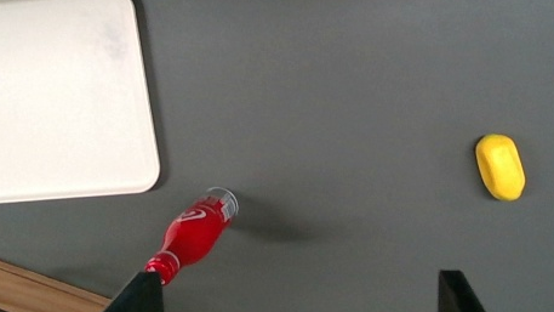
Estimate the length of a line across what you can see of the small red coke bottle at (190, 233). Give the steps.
Real size ~ 5.0 cm
Opposite edges: (174, 220), (210, 249)
Size in pixels = sqrt((210 - 174)**2 + (249 - 220)**2) = 46 px
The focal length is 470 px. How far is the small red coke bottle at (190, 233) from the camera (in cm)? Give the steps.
Depth = focal length * real size / size in pixels = 470 * 5.0 / 46 = 51.1 cm
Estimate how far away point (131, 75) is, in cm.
59.2
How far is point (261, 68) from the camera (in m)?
0.579
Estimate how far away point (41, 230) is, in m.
0.632
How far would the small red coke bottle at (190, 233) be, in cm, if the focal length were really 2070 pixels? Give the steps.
Depth = focal length * real size / size in pixels = 2070 * 5.0 / 46 = 225.0 cm
